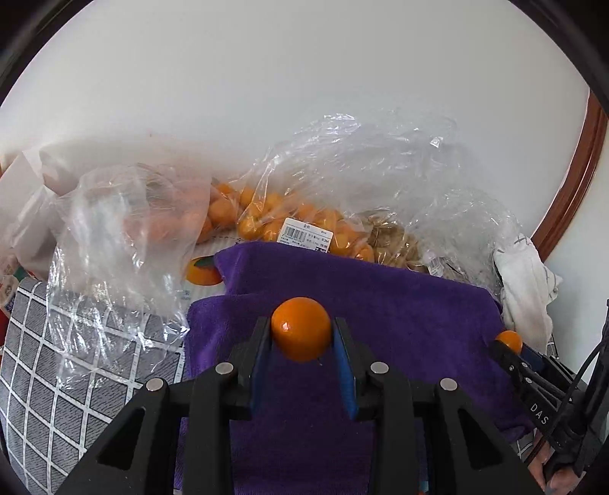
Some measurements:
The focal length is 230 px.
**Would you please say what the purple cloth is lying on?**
The purple cloth is lying on a grey checked cloth with white lines.

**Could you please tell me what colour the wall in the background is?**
White or off-white

**Camera-to-purple towel at (x=381, y=304) range? Give it in inches. No need to be exact.**
9 inches.

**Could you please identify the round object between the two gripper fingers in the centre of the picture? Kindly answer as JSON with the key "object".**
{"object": "orange citrus fruit"}

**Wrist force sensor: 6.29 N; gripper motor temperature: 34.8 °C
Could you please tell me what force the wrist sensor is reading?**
The wrist force sensor is reading 6.29 N.

